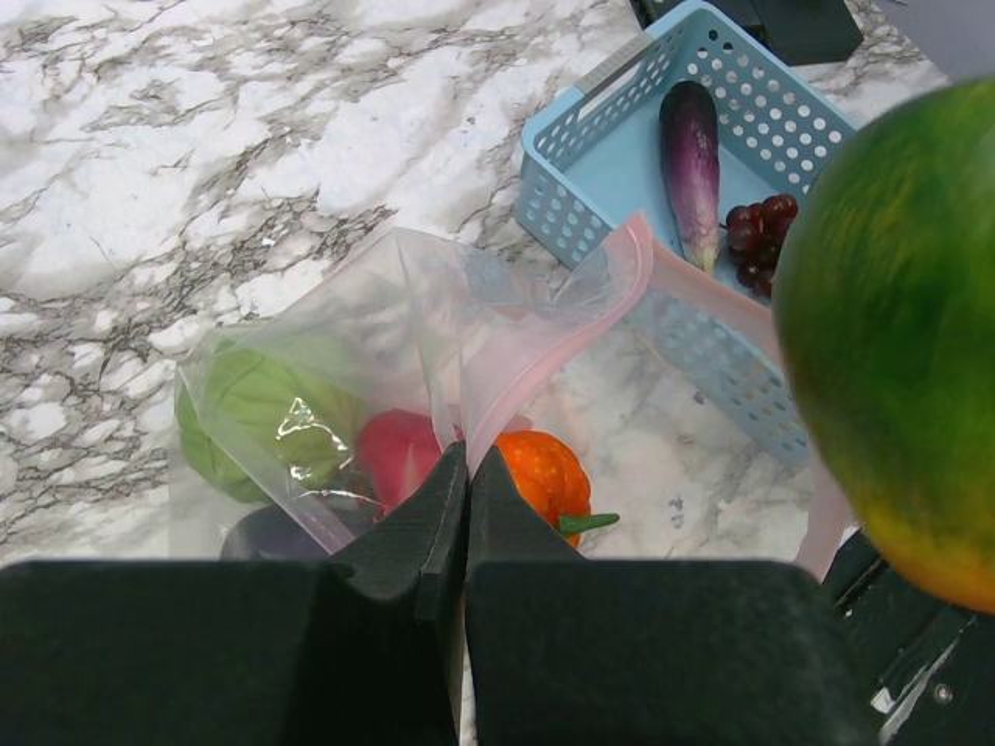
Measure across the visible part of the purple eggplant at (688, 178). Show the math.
Real size ≈ 4.0 cm
Endpoints: (664, 179), (718, 177)
Size in pixels = √((718 − 664)² + (179 − 177)²) = 54 px
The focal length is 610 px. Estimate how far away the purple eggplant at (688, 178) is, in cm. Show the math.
Distance from the camera = focal length × real size ÷ size in pixels = 610 × 4.0 ÷ 54 = 45.2 cm
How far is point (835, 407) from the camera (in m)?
0.117
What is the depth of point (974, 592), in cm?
12.1
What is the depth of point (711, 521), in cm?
41.0
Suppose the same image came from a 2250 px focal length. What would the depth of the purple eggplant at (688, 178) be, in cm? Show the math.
Distance from the camera = focal length × real size ÷ size in pixels = 2250 × 4.0 ÷ 54 = 166.7 cm
